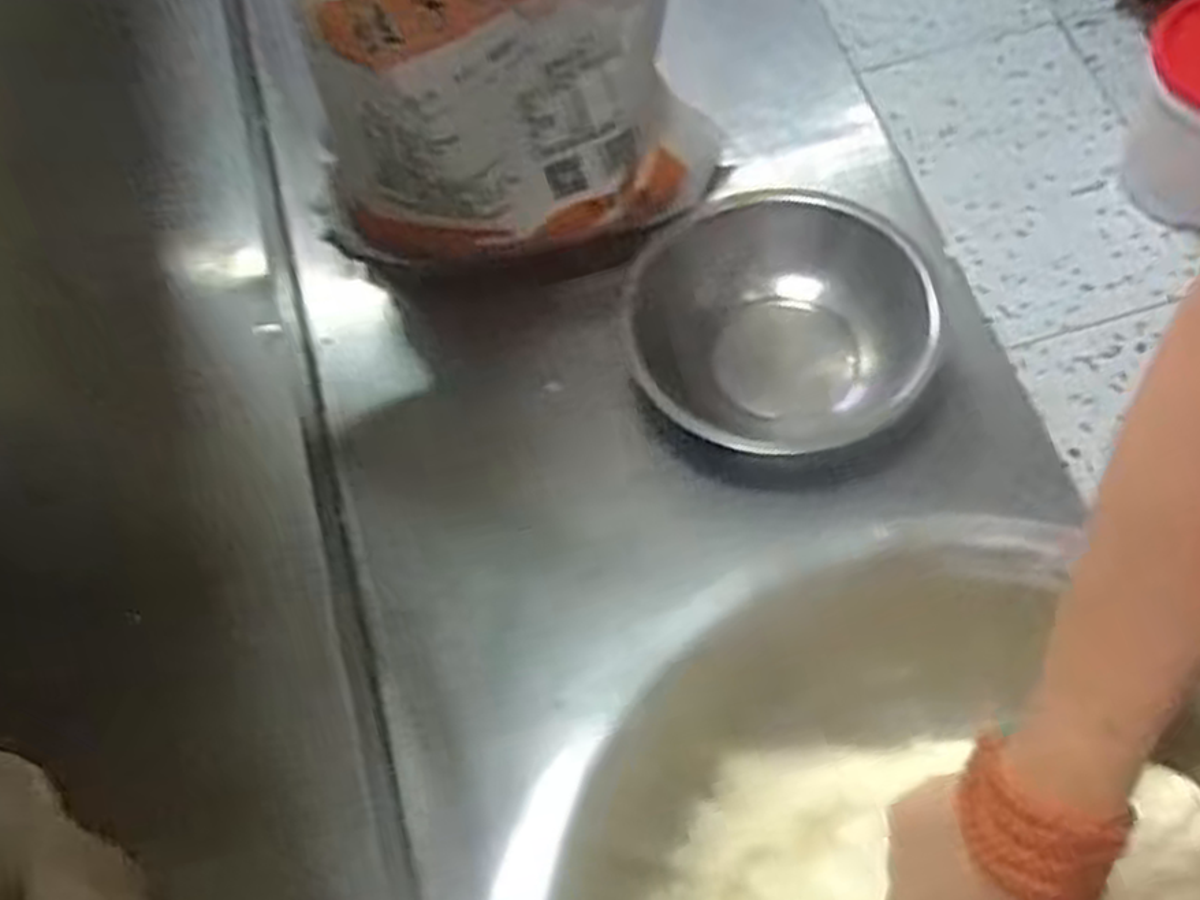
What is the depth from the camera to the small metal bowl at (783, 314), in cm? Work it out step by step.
Opposite edges: (624, 330), (944, 330)
Actual size across the view ≈ 19.5 cm
Size in the image = 944 − 624 = 320 px
Focal length ≈ 1060 px
Depth = focal length × actual size / size in the image = 1060 × 19.5 / 320 = 64.6 cm
